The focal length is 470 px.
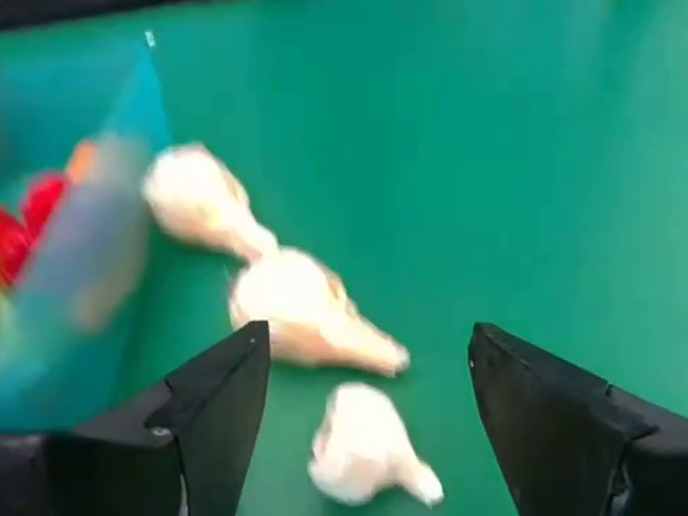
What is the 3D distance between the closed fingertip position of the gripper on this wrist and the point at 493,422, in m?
0.03

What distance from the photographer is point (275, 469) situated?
15.5 cm

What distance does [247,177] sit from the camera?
263 millimetres

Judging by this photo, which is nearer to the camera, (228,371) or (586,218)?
(228,371)

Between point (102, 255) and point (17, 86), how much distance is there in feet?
0.47

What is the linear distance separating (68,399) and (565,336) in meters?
0.18

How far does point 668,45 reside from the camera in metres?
0.30

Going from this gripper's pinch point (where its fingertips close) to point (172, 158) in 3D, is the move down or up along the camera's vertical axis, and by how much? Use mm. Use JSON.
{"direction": "up", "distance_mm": 66}

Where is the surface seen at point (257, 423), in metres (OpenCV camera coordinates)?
(-0.018, 0.034, 0.095)

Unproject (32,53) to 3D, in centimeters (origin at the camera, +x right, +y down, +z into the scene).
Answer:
(-29.2, -19.2, 42.4)

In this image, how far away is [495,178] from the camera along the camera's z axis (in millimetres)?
239

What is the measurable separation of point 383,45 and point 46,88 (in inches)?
9.00

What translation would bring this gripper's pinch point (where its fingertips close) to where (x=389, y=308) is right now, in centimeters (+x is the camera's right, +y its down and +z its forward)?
(1.2, 0.1, 8.3)

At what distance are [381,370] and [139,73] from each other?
0.573 feet

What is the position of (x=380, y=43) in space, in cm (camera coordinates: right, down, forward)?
(2.8, -16.3, 35.4)

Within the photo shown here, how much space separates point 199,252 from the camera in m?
0.23

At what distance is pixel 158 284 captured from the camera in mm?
216

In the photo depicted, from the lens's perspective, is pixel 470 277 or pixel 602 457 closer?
pixel 602 457

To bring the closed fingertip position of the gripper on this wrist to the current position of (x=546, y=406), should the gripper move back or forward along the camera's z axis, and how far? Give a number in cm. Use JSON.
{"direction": "back", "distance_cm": 3.5}

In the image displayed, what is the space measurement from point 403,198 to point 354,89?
116 mm

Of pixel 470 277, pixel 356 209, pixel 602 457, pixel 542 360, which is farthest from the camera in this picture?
pixel 356 209

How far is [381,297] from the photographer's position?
19.7 centimetres

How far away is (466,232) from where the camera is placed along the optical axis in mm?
217

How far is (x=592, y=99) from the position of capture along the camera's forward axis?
275 millimetres

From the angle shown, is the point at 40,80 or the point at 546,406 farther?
the point at 40,80

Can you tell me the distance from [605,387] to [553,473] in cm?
1.6

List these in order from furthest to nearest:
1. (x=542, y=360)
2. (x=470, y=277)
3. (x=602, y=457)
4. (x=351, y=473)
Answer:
(x=470, y=277), (x=351, y=473), (x=542, y=360), (x=602, y=457)
